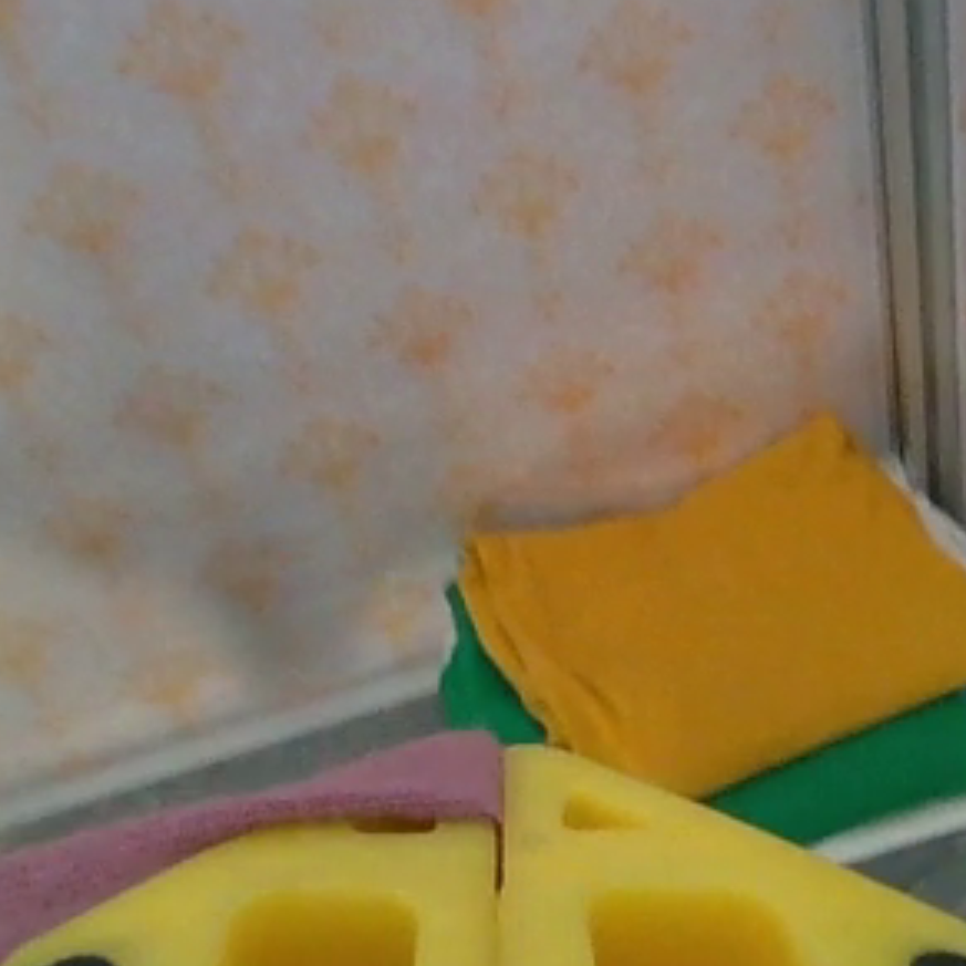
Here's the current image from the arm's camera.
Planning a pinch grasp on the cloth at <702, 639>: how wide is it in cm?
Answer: 23.9cm
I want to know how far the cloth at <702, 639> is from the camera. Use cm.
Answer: 67.9cm
